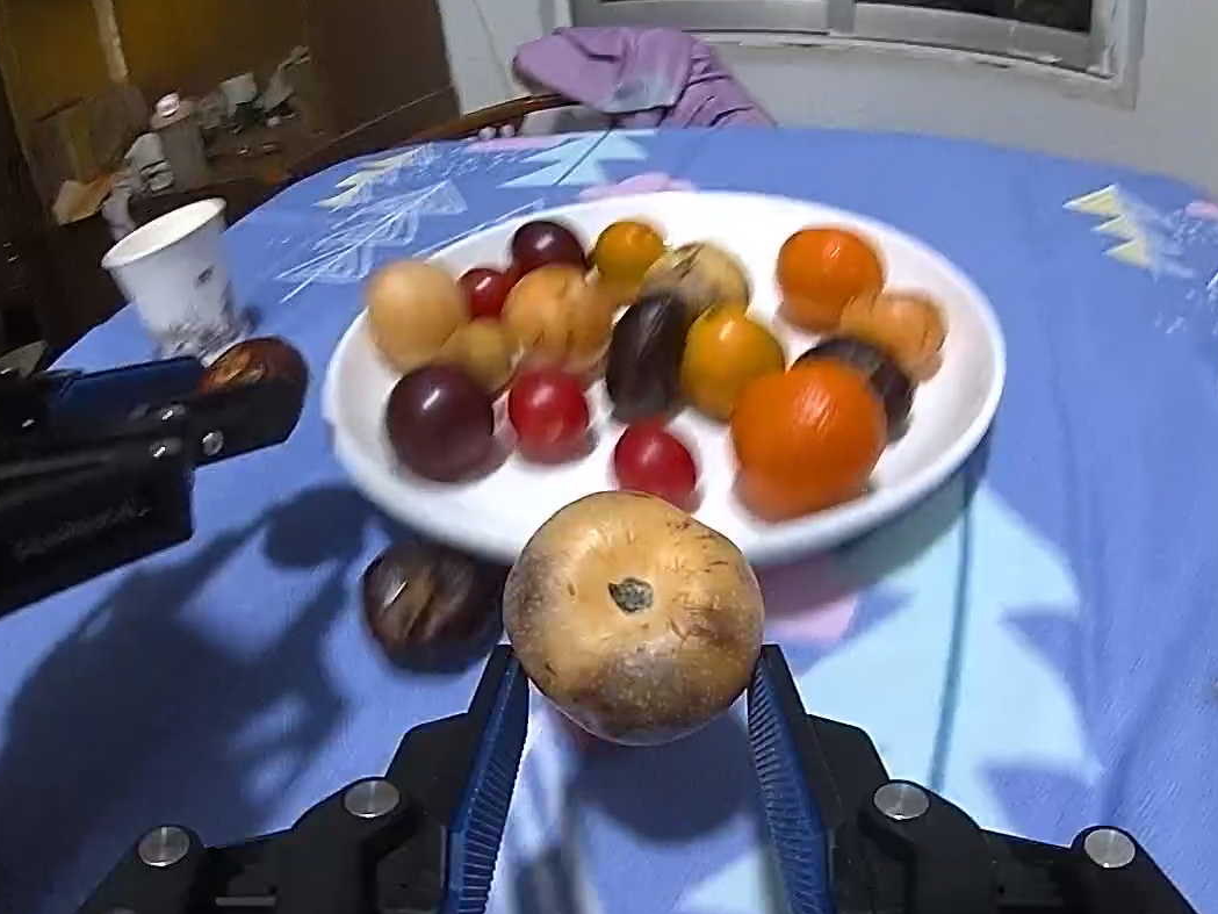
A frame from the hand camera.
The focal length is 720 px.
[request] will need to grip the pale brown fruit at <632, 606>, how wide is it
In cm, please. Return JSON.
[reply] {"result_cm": 4.3}
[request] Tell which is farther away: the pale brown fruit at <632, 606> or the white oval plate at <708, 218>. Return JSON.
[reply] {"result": "white oval plate"}
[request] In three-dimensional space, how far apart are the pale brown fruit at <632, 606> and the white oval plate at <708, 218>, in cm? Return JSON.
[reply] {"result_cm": 28.7}
